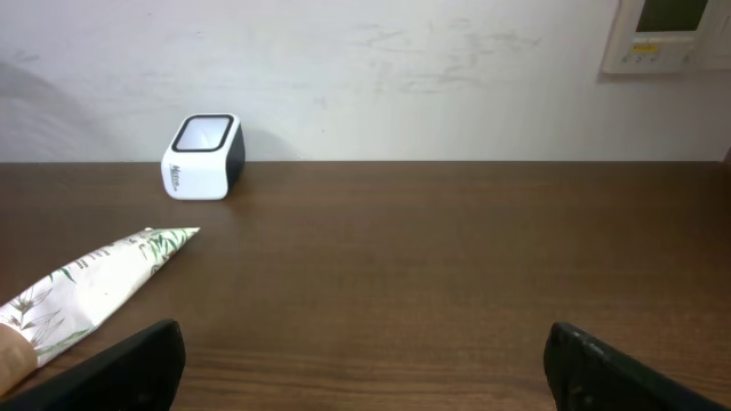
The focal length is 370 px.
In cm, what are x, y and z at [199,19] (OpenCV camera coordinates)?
(-24.0, -27.1, 54.2)

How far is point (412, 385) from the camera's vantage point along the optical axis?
0.275m

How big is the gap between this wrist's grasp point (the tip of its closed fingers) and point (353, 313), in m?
0.252

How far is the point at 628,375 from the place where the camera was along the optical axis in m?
0.066

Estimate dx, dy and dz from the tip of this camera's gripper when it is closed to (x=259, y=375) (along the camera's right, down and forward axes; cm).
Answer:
(-7.8, 9.7, 18.9)

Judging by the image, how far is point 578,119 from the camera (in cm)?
59.7

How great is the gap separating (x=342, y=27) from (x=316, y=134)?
0.555 ft

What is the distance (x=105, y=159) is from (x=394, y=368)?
641 millimetres

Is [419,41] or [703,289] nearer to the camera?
[703,289]

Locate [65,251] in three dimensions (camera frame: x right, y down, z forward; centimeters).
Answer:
(-34.3, 5.5, 42.4)

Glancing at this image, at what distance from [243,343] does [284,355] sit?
0.039 metres

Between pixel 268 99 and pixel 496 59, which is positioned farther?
pixel 268 99

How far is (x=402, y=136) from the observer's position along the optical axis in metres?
0.621

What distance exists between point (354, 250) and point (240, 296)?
0.131 metres

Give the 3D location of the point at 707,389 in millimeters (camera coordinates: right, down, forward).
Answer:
(252, 136, 270)

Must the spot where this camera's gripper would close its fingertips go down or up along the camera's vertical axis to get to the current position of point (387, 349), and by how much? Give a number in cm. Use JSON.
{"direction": "down", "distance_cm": 8.5}

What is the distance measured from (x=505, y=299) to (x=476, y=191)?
0.224 metres

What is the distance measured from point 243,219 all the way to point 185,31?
308 mm

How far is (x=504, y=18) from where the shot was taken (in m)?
0.529

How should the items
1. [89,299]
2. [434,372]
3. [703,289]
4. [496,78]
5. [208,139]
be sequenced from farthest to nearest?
[496,78], [208,139], [703,289], [89,299], [434,372]

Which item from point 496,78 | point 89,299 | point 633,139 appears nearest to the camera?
point 89,299

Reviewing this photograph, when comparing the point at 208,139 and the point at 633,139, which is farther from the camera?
the point at 633,139

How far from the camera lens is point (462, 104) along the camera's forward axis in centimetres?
59.1

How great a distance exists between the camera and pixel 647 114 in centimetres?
58.9

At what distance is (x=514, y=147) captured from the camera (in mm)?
624

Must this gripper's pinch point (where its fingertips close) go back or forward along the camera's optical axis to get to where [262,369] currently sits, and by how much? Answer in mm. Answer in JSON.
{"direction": "forward", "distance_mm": 193}

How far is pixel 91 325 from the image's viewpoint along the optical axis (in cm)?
32.2
